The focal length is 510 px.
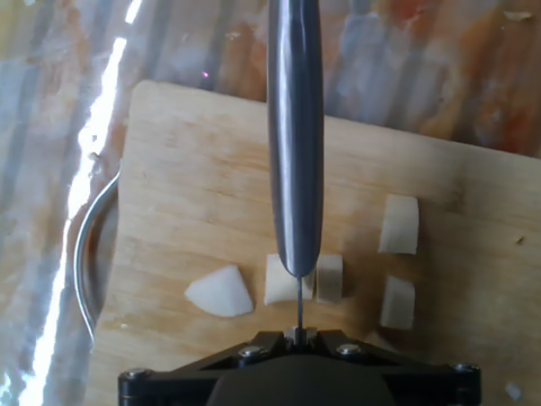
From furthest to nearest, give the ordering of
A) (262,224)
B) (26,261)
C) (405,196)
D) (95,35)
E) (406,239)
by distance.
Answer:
(26,261)
(95,35)
(262,224)
(405,196)
(406,239)

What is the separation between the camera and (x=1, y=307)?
14.86 inches

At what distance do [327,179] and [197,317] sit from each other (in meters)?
0.120

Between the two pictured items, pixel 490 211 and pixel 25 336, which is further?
pixel 25 336

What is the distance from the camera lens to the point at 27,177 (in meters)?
0.362

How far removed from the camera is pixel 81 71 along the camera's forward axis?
1.133 feet

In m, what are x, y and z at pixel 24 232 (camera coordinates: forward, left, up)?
(0.367, 0.169, -0.020)

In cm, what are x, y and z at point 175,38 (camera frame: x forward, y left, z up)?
(32.9, 6.0, 10.4)

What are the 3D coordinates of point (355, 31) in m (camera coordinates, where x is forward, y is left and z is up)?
(0.302, -0.051, 0.103)

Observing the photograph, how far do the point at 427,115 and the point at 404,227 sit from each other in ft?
0.250

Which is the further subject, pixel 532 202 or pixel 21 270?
pixel 21 270

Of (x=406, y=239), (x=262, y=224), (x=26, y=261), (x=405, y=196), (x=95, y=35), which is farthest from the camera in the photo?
(x=26, y=261)

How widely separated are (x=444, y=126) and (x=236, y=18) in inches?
5.68

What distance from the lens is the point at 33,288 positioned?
370 mm

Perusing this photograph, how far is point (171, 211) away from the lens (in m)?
0.322

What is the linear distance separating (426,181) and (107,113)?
20.9 cm

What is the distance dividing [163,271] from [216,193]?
2.41 inches

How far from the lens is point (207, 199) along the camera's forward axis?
31.6cm

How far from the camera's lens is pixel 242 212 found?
312 mm

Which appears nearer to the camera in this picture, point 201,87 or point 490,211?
point 490,211

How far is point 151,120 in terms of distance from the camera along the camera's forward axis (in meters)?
0.319

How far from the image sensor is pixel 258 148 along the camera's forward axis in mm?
305

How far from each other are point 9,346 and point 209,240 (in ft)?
0.582
